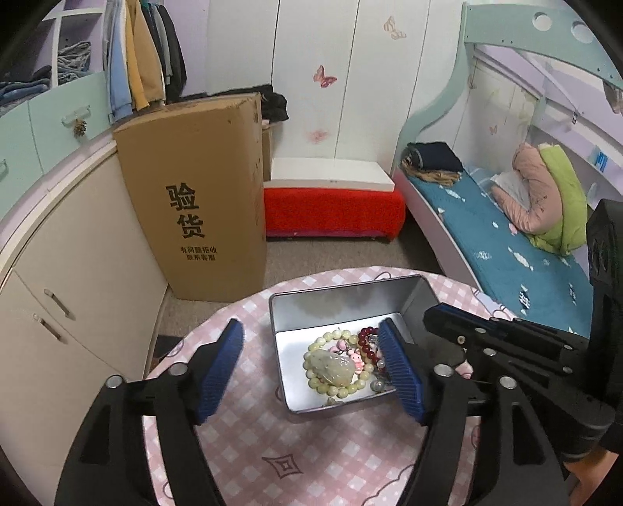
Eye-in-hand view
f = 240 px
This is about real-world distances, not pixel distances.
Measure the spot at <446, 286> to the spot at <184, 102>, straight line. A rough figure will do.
967 millimetres or so.

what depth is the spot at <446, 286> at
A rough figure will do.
289 millimetres from the camera.

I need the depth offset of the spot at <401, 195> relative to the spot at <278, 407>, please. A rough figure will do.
Looks like 1018 millimetres.

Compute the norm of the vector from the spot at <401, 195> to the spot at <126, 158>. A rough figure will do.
That's roughly 1252 millimetres.

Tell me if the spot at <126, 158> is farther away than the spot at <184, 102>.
no

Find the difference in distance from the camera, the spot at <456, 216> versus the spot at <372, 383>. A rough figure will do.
Close to 767 millimetres.

